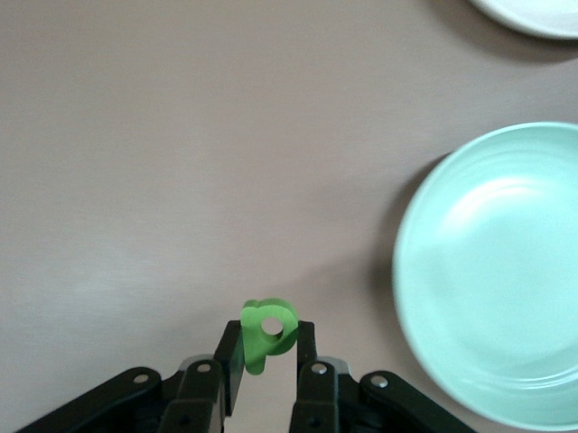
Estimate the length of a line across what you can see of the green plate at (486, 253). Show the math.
True size ≈ 17.9 cm
Edges: (485, 135), (485, 415)
Apparent size = 415 - 135 = 280 px
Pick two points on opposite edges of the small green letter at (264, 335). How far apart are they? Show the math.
True size ≈ 2.2 cm
Edges: (243, 338), (296, 332)
Apparent size = √((296 - 243)² + (338 - 332)²) = 53 px
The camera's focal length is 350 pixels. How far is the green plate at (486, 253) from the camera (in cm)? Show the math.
Depth = focal length · true size / apparent size = 350 · 17.9 / 280 = 22.4 cm
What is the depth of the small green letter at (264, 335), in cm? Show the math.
Depth = focal length · true size / apparent size = 350 · 2.2 / 53 = 14.5 cm
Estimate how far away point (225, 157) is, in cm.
25.4
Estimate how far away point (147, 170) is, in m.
0.253
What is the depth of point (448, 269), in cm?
24.6
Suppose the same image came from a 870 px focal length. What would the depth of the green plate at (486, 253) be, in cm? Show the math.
Depth = focal length · true size / apparent size = 870 · 17.9 / 280 = 55.6 cm
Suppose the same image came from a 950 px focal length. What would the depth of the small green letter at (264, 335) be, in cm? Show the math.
Depth = focal length · true size / apparent size = 950 · 2.2 / 53 = 39.4 cm
